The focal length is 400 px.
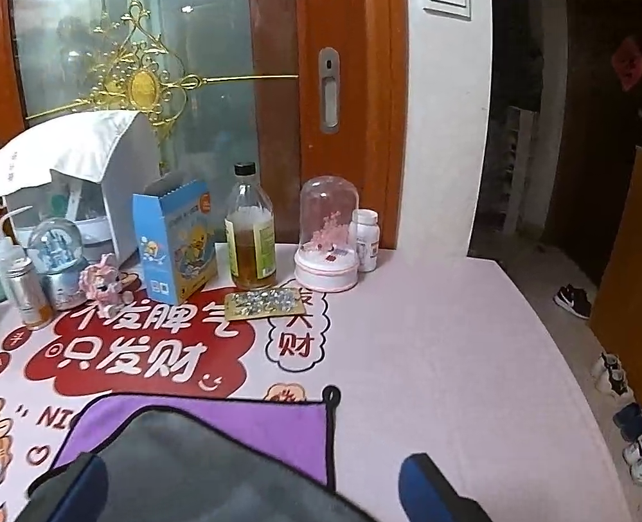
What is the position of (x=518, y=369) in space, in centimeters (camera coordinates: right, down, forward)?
(27.9, 13.2, 48.4)

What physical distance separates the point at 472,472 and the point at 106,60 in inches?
35.72

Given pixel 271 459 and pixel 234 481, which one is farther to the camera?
pixel 271 459

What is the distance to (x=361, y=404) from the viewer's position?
16.36 inches

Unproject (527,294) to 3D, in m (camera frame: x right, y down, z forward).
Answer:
(1.246, 0.136, 2.126)

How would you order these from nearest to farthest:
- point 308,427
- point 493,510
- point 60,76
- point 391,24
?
point 493,510 < point 308,427 < point 391,24 < point 60,76

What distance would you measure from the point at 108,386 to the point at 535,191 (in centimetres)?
333.7

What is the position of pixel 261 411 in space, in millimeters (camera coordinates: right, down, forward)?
(-61, 160, 393)

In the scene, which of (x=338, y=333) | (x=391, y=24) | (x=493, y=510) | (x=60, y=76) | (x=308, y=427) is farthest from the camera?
(x=60, y=76)

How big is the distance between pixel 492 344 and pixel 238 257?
1.313 ft

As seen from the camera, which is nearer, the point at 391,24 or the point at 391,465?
the point at 391,465

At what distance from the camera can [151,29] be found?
0.625 m

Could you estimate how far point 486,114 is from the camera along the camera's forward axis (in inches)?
26.36

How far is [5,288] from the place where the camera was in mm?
546

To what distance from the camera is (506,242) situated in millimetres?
2813

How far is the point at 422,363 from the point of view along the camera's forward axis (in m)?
0.483

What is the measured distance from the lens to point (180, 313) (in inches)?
21.89

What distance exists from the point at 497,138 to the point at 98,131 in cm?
290.6

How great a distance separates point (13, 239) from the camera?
1.933 feet

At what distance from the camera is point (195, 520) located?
0.265 m

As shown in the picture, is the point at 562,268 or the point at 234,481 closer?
the point at 234,481

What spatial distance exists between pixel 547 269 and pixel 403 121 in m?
2.347

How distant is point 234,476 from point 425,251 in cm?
59.6
